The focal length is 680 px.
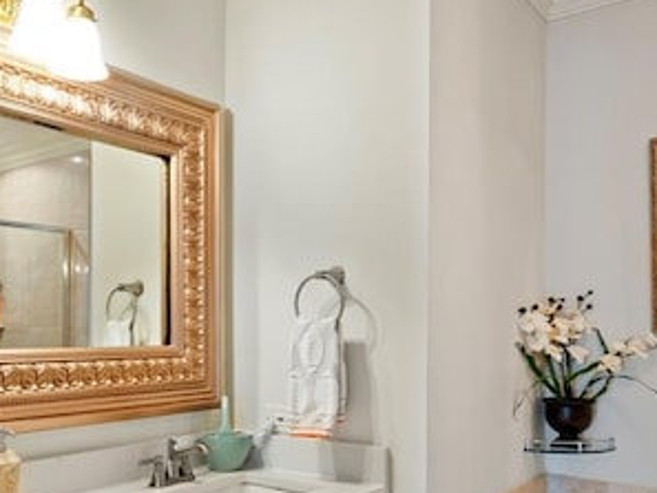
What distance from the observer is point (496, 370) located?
225 cm

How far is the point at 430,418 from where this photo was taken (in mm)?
1843

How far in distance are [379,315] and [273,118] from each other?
73 cm

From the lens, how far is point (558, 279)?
8.84ft

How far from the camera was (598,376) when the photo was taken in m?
2.55

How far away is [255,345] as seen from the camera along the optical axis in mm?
2173

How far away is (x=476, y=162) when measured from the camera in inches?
86.2

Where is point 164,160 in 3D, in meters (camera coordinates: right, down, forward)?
(-0.51, -0.26, 2.11)

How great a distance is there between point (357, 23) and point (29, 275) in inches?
46.2

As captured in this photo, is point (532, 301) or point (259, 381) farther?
point (532, 301)

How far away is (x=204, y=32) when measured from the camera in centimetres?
227

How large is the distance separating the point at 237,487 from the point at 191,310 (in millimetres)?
563

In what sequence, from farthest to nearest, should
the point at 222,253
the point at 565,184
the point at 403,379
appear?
the point at 565,184, the point at 222,253, the point at 403,379

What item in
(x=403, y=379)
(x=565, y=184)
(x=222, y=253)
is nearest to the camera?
(x=403, y=379)

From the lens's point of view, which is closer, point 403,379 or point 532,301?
point 403,379

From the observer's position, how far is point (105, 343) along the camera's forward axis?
1.87 meters

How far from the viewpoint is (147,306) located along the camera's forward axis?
202cm

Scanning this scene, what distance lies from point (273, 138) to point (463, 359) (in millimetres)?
905

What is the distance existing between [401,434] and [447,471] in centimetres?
20

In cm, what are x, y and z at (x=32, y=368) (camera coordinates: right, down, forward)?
(-75, 31, 164)

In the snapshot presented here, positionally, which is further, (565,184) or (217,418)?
(565,184)

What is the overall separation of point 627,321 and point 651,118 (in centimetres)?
73

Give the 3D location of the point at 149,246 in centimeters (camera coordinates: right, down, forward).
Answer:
(-55, 0, 205)
